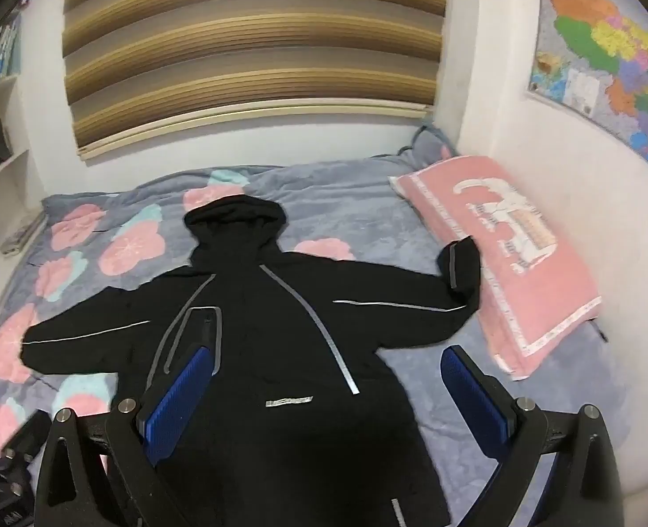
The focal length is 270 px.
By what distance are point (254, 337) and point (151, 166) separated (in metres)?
0.824

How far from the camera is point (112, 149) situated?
71.4cm

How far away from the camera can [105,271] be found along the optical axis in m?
0.591

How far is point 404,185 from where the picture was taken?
84.3cm

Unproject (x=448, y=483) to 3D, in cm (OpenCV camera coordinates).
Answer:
(19.2, 34.2, 28.3)

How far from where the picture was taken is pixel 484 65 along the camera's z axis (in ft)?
2.001

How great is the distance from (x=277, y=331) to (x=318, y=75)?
79.6cm

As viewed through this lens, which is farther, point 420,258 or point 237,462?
point 420,258

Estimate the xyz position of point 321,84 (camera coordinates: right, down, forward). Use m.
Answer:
(-0.010, -0.603, 0.770)

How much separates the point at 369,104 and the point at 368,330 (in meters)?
0.776

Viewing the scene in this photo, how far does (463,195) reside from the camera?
67.8 cm

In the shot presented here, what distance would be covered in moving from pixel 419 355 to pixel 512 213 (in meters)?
0.464

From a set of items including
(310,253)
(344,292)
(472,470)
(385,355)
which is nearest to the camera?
(472,470)

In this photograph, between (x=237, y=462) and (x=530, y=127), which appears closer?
(x=237, y=462)

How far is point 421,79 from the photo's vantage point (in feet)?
2.608

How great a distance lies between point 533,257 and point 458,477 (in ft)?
1.655

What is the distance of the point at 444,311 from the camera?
52.6 cm

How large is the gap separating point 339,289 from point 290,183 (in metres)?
0.469

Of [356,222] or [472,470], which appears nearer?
[472,470]

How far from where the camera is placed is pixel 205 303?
0.540 metres

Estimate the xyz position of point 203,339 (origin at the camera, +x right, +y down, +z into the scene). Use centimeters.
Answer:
(-23.6, 14.7, 47.6)

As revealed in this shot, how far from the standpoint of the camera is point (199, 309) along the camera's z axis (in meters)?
0.528

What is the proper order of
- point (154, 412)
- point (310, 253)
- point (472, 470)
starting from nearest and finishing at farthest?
point (154, 412) → point (472, 470) → point (310, 253)
